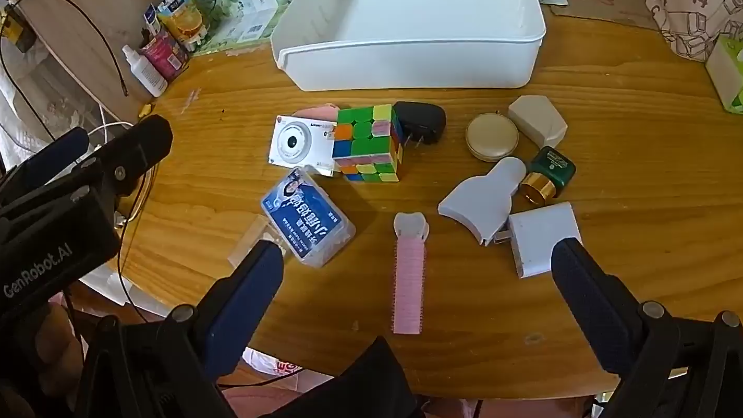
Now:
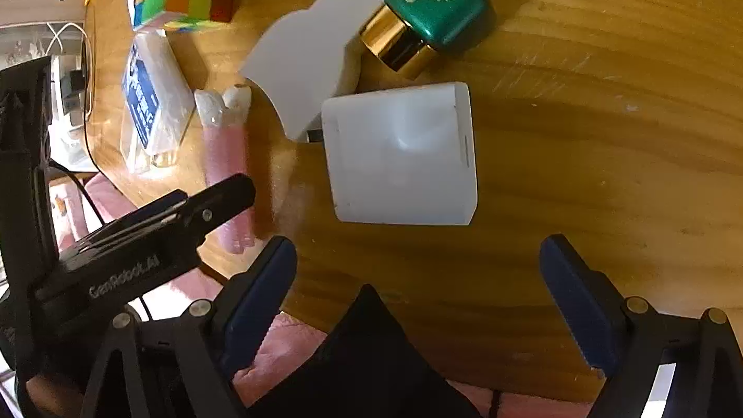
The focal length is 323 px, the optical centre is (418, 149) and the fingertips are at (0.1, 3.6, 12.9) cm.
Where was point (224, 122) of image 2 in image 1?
[422, 237]
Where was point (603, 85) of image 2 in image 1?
[614, 201]
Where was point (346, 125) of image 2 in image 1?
[526, 224]
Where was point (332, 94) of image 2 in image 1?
[510, 213]
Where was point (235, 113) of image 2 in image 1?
[425, 233]
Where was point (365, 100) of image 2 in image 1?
[533, 212]
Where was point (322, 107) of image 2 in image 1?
[509, 218]
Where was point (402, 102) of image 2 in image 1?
[551, 211]
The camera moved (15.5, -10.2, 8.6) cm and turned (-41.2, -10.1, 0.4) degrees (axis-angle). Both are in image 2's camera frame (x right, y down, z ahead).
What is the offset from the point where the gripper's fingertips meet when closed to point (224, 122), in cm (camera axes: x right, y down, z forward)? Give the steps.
Same point in image 1: (422, 237)
Lens distortion: too large to triangulate
Depth ≈ 15.4 cm
Right of the camera ≈ -10.7 cm
Down from the camera ≈ -1.4 cm
From the fingertips = (right, down, depth) - fingertips = (-10.7, -1.4, 15.4) - (0.1, 3.6, 12.9) = (-10.8, -5.0, 2.5) cm
Would the fingertips close on that exact spot? no
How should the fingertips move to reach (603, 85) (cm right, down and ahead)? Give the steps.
Same point in image 1: (614, 201)
Lens distortion: too large to triangulate
Depth ≈ 11.4 cm
Right of the camera ≈ 7.5 cm
Down from the camera ≈ -2.6 cm
From the fingertips = (right, down, depth) - fingertips = (7.5, -2.6, 11.4) - (0.1, 3.6, 12.9) = (7.4, -6.2, -1.5) cm
Would the fingertips close on that exact spot? no
